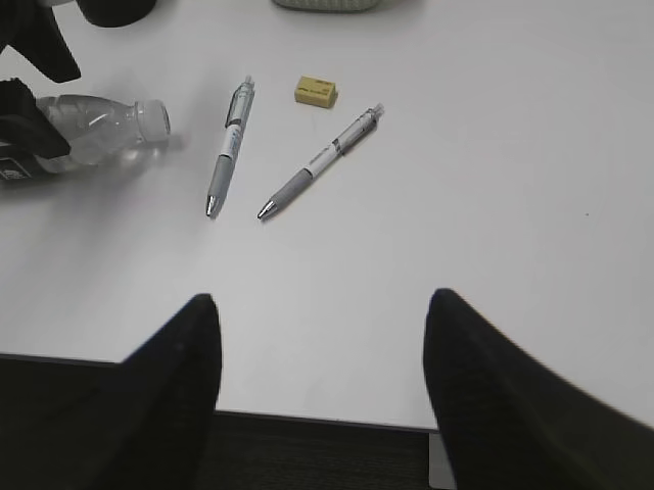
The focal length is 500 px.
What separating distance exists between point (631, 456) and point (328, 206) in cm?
33.0

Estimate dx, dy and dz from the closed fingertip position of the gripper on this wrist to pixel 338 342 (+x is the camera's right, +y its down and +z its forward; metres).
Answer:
(0.008, 0.052, 0.210)

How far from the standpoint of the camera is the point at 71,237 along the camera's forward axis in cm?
38.1

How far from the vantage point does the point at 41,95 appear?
0.459m

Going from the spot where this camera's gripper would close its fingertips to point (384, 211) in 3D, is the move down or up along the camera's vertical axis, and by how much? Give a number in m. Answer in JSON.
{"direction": "up", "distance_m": 0.036}

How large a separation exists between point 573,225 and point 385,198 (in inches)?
5.39

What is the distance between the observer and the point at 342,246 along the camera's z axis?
14.42 inches

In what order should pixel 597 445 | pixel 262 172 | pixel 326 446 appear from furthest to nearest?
pixel 326 446 → pixel 262 172 → pixel 597 445

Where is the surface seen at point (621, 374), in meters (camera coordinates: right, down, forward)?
(0.182, 0.092, 0.314)

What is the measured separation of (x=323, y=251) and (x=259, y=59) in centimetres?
21.2

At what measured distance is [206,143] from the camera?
42.2cm

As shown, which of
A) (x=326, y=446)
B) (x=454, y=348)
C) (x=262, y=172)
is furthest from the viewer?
(x=326, y=446)

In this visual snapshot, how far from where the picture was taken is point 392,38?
0.476m

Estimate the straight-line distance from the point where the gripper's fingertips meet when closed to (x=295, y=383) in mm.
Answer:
212

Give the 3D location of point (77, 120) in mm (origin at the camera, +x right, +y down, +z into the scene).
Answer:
(-189, -79, 380)

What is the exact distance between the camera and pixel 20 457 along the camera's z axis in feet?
0.199

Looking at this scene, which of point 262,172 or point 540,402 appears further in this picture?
point 262,172

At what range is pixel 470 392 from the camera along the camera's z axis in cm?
9.1

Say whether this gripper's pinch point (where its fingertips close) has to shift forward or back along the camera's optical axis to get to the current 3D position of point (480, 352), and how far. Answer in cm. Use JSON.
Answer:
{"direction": "back", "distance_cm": 3.2}

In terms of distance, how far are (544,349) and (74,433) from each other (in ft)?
1.025

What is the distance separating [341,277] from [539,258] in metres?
0.139

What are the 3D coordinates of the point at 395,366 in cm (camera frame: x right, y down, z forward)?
(4.3, 9.1, 32.1)

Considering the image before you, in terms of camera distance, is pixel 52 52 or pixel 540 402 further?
pixel 52 52

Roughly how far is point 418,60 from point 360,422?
31.7 centimetres

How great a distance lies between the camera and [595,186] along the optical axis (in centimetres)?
38.2

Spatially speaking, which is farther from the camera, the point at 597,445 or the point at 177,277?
the point at 177,277

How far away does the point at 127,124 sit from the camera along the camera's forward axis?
1.281 feet
